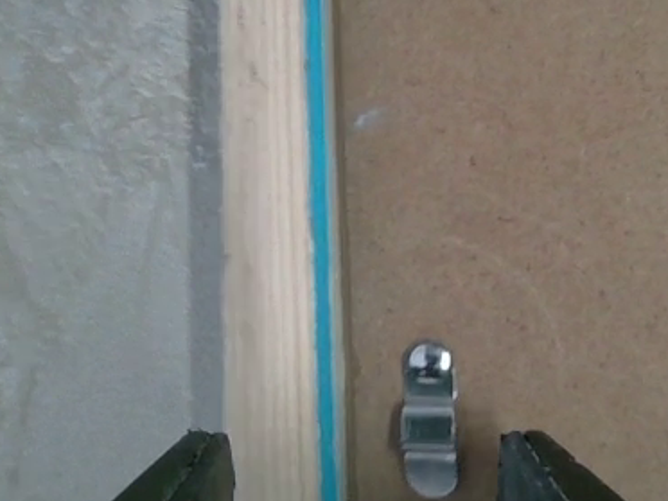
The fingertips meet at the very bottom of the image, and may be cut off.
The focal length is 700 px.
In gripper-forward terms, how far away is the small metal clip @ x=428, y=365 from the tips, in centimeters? 1.5 centimeters from the fingertips.
